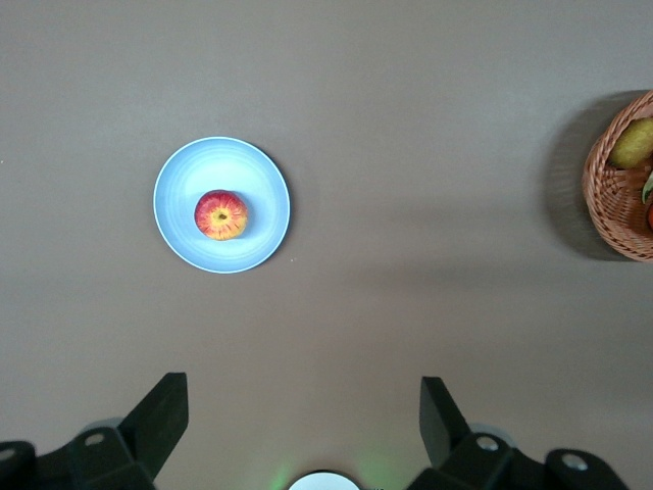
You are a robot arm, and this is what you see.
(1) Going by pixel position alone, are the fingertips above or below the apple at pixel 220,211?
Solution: In the photo, the fingertips are below the apple at pixel 220,211.
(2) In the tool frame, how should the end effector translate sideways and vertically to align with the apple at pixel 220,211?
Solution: Go 0.139 meters left and 0.080 meters up.
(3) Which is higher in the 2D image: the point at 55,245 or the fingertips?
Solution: In the 2D image, the point at 55,245 appears higher than the fingertips.
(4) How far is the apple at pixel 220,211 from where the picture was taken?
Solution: Maybe 0.539 meters.
